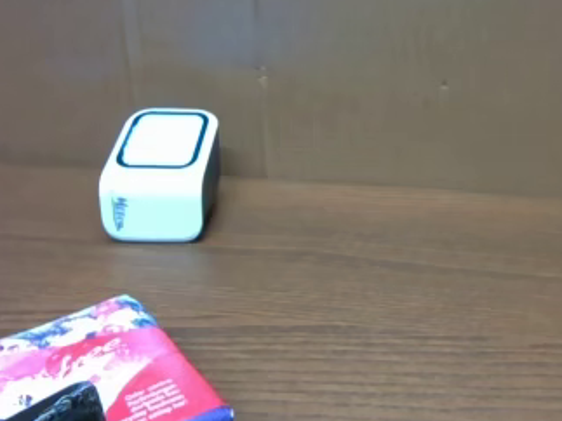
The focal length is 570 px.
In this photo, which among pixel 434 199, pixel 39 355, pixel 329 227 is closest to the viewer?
pixel 39 355

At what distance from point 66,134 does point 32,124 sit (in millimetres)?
42

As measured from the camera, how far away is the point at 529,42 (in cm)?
53.4

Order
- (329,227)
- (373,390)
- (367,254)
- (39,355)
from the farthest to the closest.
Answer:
(329,227)
(367,254)
(373,390)
(39,355)

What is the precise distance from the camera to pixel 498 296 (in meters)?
0.43

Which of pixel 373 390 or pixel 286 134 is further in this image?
pixel 286 134

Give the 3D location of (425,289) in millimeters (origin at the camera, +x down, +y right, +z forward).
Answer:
(64, 117, 444)

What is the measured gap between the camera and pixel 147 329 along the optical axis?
324 mm

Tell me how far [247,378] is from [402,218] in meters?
0.26

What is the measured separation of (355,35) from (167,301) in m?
0.32

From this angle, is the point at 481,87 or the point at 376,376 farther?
the point at 481,87

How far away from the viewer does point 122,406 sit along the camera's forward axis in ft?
0.90

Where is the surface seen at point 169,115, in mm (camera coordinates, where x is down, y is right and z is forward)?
(-93, -106, 576)

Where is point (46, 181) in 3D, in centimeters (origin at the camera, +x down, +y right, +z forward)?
(-3.2, -25.5, 67.3)

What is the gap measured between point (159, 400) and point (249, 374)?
102mm

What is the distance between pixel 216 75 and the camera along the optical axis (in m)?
0.63

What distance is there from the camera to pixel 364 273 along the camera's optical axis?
1.544 feet

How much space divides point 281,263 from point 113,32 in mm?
327

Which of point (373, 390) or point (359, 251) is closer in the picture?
point (373, 390)

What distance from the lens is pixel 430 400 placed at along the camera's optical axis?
0.34 meters

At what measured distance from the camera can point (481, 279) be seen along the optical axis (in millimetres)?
453

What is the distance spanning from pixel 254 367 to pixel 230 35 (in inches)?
14.54

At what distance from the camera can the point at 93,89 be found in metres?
0.67
